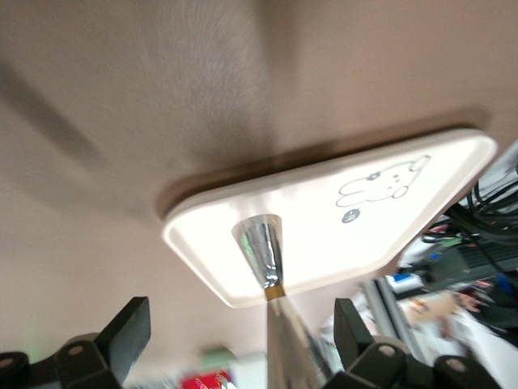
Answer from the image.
> Vertically, in the tool's frame, how far is it from the tool tip's line to the shiny metal cone-shaped jigger? (in inches) Digits only. Positive means up.
-1.1
> How far does the shiny metal cone-shaped jigger sit to either side of the jaws? (in inches) Digits only. Positive means right.
1.2
> Estimate depth: the shiny metal cone-shaped jigger. (in inches) Digits only.
6.6
